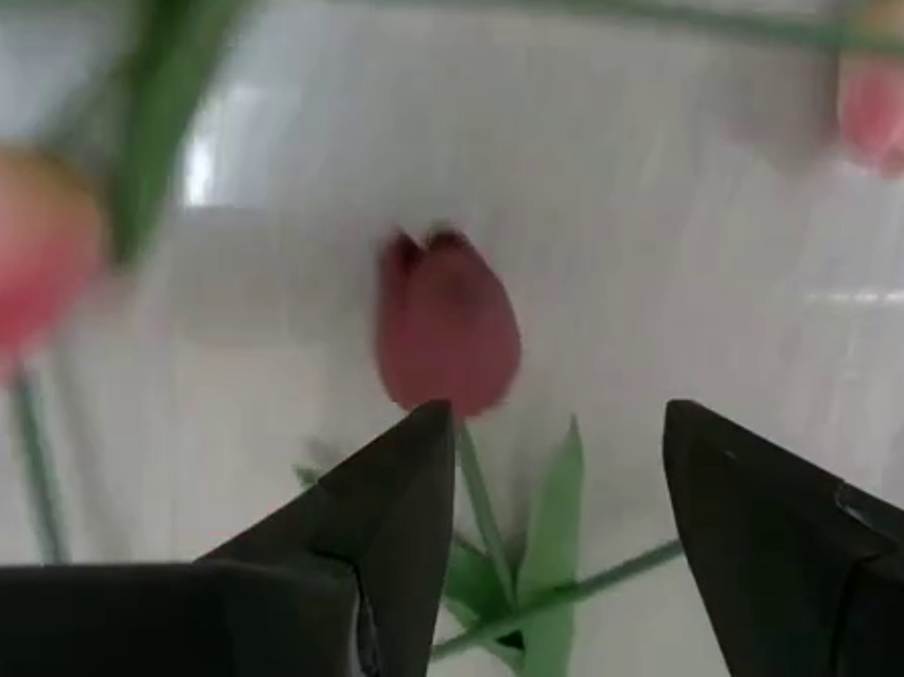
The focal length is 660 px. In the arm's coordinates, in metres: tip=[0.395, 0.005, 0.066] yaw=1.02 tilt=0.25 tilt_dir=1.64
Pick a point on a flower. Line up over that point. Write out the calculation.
Flower: pixel (445, 316)
Going straight down, the gripper lands at: (494, 350)
Gap right in the picture ≈ -0.012 m
Gap up in the picture ≈ 0.010 m
Picture right, in the arm's axes = (cos(yaw), sin(yaw)) = (cos(1.02), sin(1.02)) = (0.523, 0.852)
Picture up, in the arm's axes = (-sin(yaw), cos(yaw)) = (-0.852, 0.523)
Move = gap right × picture right + gap up × picture up = -0.012 × (0.523, 0.852) + 0.010 × (-0.852, 0.523) = (-0.015, -0.005) m
Target = tip + move = (0.395, 0.005) + (-0.015, -0.005) = (0.380, 0.000) m
Distance to move = √((-0.015)² + (-0.005)²) = 0.016 m
Lined up already (within 0.02 m)? 0.016 < 0.02, so yes
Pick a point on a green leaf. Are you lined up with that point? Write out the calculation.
Green leaf: pixel (549, 564)
Going straight down, the gripper lands at: (494, 350)
Gap right in the picture ≈ 0.018 m
Gap up in the picture ≈ -0.070 m
Picture right, in the arm's axes = (cos(yaw), sin(yaw)) = (cos(1.02), sin(1.02)) = (0.523, 0.852)
Picture up, in the arm's axes = (-sin(yaw), cos(yaw)) = (-0.852, 0.523)
Move = gap right × picture right + gap up × picture up = 0.018 × (0.523, 0.852) + (-0.070) × (-0.852, 0.523) = (0.069, -0.021) m
Target = tip + move = (0.395, 0.005) + (0.069, -0.021) = (0.464, -0.016) m
Distance to move = √(0.069² + (-0.021)²) = 0.072 m
Lined up (within 0.02 m)? 0.072 ≥ 0.02, so no
